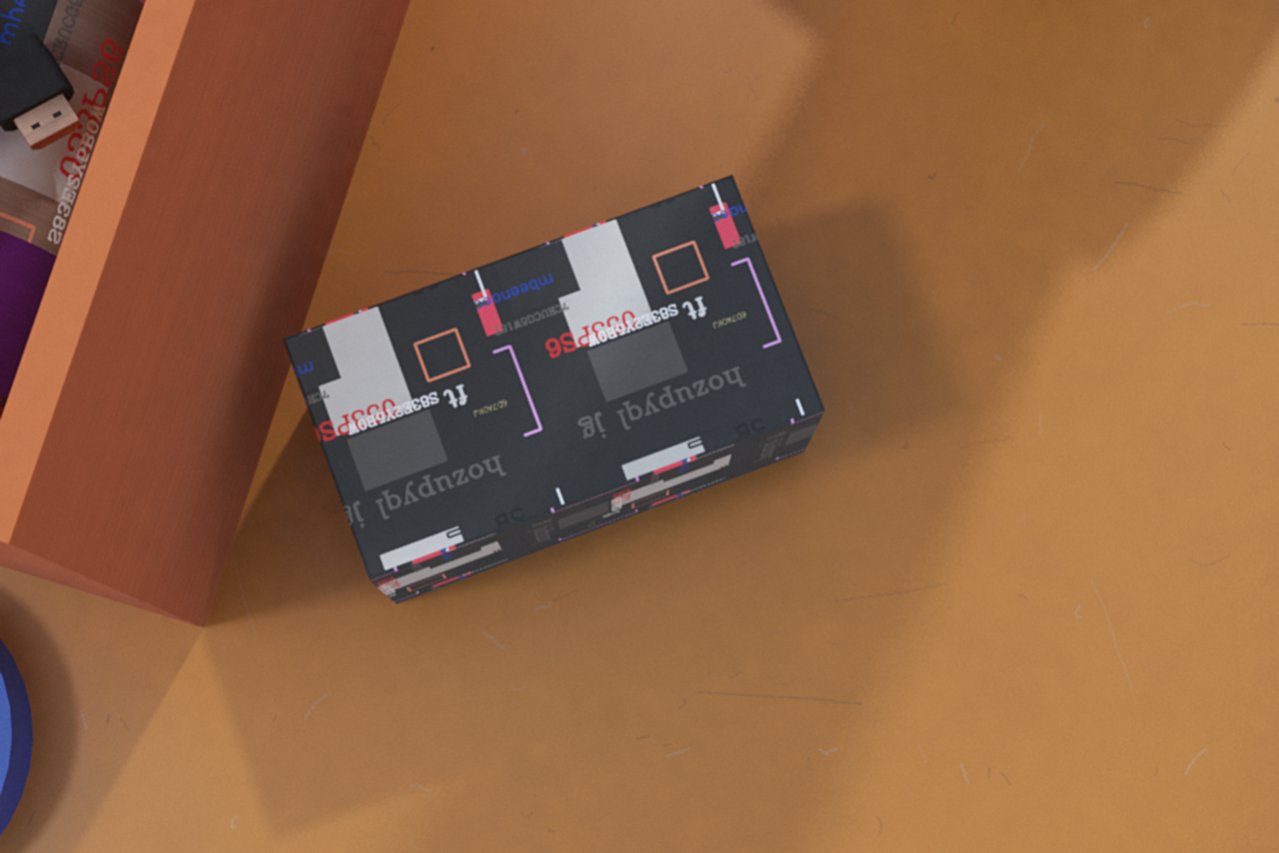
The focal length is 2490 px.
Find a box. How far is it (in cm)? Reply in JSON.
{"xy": [557, 391], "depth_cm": 62.2}
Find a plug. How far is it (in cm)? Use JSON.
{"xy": [34, 93], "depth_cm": 63.5}
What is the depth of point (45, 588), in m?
0.688
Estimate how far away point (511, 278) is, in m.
0.626
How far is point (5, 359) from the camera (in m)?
0.650
